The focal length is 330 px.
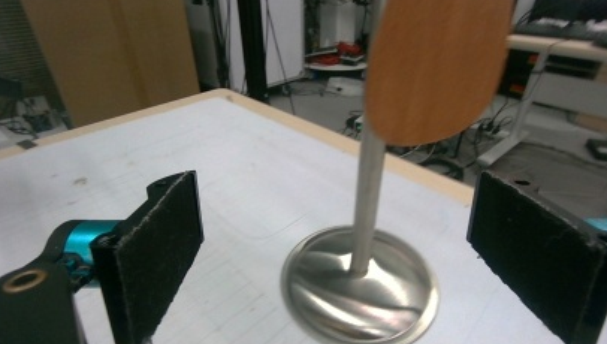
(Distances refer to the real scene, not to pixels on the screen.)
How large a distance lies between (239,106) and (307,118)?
1617 mm

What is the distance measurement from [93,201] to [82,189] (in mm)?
41

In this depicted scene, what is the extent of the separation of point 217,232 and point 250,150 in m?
0.202

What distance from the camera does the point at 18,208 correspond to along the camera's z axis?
422 millimetres

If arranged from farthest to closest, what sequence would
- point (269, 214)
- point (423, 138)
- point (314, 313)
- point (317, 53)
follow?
point (317, 53) → point (269, 214) → point (314, 313) → point (423, 138)

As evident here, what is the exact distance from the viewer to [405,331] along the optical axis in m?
0.263

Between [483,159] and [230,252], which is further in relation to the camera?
[483,159]

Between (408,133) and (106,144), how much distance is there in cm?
57.6

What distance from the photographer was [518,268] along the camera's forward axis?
76 millimetres

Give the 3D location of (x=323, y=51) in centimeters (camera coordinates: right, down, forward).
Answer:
(18.6, -111.7, 302.4)

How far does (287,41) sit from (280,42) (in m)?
0.074

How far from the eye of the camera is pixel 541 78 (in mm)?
1622

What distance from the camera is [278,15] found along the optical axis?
92.04 inches

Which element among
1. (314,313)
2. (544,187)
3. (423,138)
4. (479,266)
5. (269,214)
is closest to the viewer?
(423,138)

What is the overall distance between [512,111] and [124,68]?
252.6 centimetres

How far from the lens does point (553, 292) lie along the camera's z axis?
6.6 cm

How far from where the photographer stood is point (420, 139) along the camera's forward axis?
0.558ft

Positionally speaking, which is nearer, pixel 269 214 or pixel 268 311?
pixel 268 311

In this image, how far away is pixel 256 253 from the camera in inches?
13.64

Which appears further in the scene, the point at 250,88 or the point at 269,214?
the point at 250,88

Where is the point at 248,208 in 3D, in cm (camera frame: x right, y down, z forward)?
(-6.9, 4.6, 41.1)

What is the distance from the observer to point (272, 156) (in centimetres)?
52.4

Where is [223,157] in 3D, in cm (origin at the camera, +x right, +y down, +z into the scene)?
(-12.9, -2.3, 52.5)
